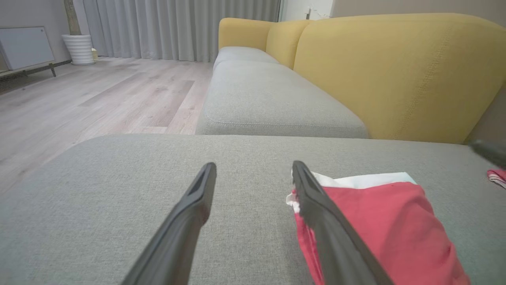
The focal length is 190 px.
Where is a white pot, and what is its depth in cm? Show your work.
Location: (78, 42)
Edge pixels: (69, 50), (92, 47)
Span in the image = √((92 − 69)² + (50 − 47)²) = 23 px
True span ≈ 28.2 cm
Distance = focal length × true span / span in the image = 190 × 28.2 / 23 = 233.0 cm
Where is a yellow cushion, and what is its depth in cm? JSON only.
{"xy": [285, 32], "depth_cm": 169.8}
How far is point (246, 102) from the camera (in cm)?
63.2
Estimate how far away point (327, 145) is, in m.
0.399
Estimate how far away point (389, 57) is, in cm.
60.5
